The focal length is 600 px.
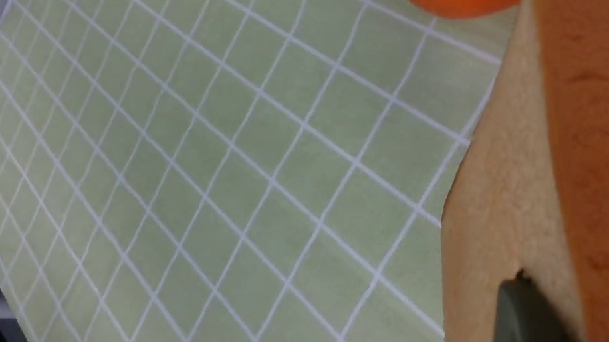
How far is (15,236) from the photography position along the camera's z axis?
0.619 metres

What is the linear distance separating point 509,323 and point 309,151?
0.902ft

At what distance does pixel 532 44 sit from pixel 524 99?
1.1 centimetres

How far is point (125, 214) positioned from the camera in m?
0.489

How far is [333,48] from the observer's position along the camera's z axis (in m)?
0.367

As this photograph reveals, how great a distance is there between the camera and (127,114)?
0.519m

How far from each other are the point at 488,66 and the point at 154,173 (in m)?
0.279

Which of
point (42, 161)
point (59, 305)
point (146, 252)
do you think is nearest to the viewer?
point (146, 252)

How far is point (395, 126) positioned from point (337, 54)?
6.8 cm

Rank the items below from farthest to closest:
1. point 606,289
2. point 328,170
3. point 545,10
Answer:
point 328,170 → point 545,10 → point 606,289

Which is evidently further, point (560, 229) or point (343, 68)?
point (343, 68)

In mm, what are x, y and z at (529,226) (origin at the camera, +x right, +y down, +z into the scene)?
(45, 11, 119)

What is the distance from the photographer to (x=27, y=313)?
0.569 m

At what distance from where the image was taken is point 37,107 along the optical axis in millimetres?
641

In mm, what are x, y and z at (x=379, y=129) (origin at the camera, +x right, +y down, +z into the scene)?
(41, -23, 331)

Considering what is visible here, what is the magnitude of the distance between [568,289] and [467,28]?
23.2cm

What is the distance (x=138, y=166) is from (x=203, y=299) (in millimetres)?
141

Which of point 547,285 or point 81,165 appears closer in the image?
point 547,285

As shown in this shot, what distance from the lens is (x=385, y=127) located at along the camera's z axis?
0.328 metres

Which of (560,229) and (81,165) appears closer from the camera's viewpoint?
(560,229)

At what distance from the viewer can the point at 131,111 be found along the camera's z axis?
514 mm

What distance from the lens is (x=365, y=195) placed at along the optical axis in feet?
1.078

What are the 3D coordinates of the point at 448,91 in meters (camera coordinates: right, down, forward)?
(0.073, -0.040, 0.306)
